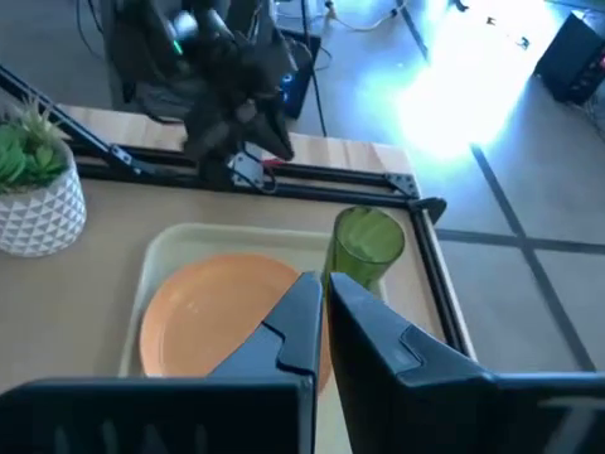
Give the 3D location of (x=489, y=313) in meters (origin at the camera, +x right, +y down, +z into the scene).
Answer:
(0.857, 0.396, 1.886)

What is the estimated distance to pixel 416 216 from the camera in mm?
789

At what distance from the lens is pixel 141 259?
0.610 metres

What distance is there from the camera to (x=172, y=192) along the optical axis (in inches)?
27.86

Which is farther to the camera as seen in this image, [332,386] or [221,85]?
[332,386]

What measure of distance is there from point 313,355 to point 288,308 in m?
0.019

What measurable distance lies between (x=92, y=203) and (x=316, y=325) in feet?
2.232

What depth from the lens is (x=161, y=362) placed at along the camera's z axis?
0.503m

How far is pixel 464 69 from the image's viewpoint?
3485 millimetres

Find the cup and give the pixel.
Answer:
(364, 246)

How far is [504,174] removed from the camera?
2.606m

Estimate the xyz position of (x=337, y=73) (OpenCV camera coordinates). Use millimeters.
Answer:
(252, -1125, 2991)

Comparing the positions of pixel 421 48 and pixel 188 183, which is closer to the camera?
pixel 188 183

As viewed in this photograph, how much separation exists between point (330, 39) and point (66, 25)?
1943mm

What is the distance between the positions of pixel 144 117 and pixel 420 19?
3.997 metres

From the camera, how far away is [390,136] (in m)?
2.616

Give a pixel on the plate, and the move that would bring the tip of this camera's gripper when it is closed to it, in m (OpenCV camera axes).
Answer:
(207,314), offset (-0.139, 0.102, 0.447)

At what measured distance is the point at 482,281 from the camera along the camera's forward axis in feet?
6.547
